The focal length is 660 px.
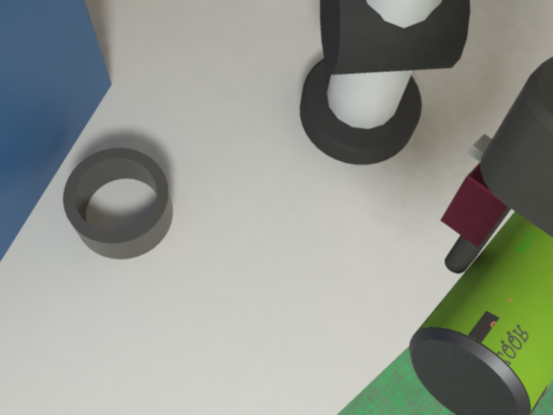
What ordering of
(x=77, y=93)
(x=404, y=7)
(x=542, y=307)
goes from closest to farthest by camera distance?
(x=542, y=307) → (x=404, y=7) → (x=77, y=93)

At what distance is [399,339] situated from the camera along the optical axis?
0.64 m

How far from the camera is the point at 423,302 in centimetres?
65.0

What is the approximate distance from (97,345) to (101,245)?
3.70 inches

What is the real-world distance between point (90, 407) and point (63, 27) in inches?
13.32

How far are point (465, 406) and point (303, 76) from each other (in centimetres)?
47.8

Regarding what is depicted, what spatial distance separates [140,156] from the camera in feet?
2.10

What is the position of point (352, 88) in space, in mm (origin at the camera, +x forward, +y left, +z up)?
(624, -72, 112)

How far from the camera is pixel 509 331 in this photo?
0.31 metres

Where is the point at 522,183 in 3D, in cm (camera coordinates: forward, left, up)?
(27.3, -10.1, 1.0)

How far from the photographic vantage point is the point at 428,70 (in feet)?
2.47

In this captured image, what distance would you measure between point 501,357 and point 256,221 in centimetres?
39.4

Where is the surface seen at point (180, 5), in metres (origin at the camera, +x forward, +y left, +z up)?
(0.769, 0.111, 0.235)

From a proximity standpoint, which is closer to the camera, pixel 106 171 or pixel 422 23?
pixel 422 23

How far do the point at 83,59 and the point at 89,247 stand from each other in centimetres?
18.1

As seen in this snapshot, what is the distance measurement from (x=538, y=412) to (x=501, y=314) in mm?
1256

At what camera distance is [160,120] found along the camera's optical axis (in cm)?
71.1

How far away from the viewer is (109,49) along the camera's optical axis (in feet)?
2.43

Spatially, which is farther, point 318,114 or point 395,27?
point 318,114

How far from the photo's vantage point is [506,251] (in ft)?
1.15

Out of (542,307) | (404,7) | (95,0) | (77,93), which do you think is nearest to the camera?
(542,307)

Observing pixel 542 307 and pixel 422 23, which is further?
pixel 422 23

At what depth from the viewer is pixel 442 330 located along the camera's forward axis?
31.9cm
